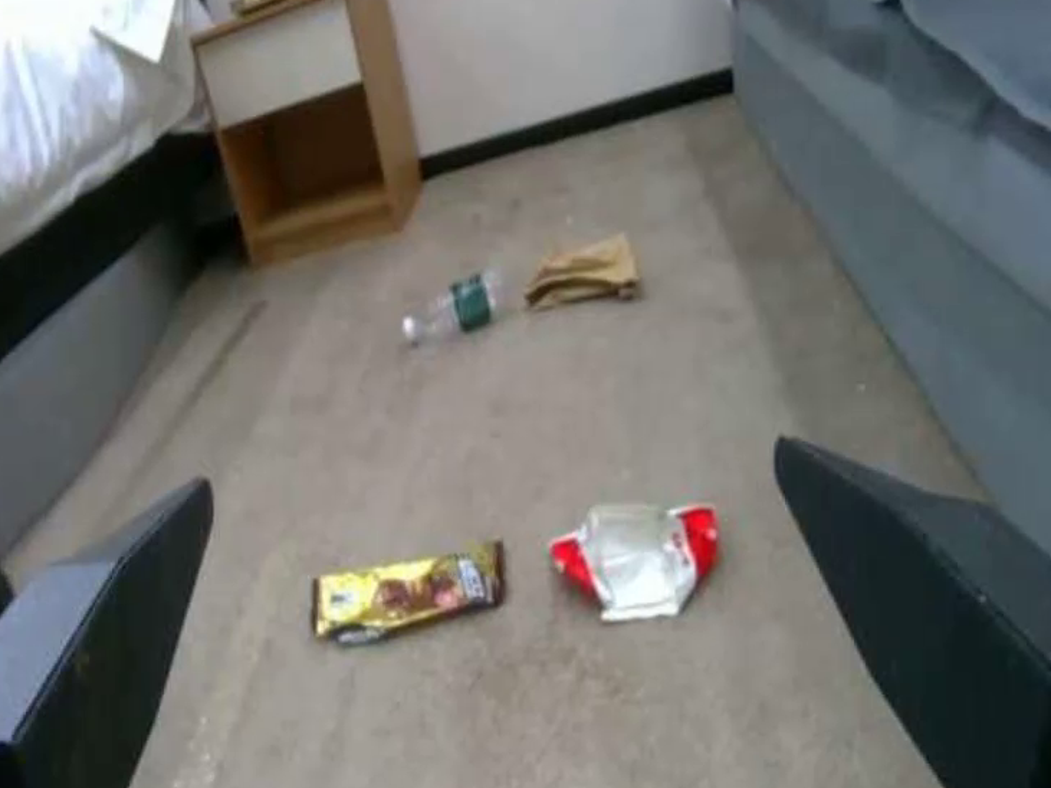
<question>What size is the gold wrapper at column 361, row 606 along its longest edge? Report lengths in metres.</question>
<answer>About 0.203 m.</answer>
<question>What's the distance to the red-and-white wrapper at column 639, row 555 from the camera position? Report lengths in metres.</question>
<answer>Around 0.662 m.</answer>
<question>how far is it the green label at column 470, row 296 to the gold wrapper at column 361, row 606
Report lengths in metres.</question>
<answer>Estimated: 0.531 m.</answer>
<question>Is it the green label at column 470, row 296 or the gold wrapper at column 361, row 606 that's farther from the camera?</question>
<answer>It's the green label.</answer>
